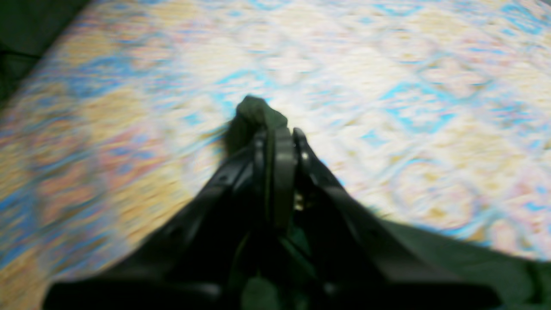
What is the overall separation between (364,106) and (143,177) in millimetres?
303

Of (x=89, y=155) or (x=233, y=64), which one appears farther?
(x=233, y=64)

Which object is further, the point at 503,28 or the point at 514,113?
the point at 503,28

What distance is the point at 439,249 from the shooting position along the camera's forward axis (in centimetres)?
22.7

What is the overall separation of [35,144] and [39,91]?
0.117 m

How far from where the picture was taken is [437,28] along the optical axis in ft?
1.290

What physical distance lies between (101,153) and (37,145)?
0.103m

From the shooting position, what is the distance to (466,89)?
32.5cm

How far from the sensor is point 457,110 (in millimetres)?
309

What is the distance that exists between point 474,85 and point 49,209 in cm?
57.6

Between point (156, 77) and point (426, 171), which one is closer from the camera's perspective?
point (426, 171)

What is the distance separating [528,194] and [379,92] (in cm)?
20.3

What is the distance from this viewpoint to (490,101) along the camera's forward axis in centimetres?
31.3

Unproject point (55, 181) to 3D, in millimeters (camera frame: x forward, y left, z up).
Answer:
(291, 283, -30)

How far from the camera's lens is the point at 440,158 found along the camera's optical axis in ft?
0.908

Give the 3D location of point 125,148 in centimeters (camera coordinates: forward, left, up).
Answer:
(30.9, 20.6, 1.2)

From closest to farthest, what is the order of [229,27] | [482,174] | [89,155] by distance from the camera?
1. [482,174]
2. [89,155]
3. [229,27]

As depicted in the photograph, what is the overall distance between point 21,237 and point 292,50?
0.435 m

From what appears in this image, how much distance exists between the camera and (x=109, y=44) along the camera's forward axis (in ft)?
1.389

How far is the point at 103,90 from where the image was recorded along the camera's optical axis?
0.365 metres

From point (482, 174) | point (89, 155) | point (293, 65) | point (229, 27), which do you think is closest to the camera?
point (482, 174)

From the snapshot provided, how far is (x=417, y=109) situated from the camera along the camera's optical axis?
1.033 ft

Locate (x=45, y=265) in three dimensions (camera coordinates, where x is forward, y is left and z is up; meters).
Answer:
(0.243, 0.249, -0.115)
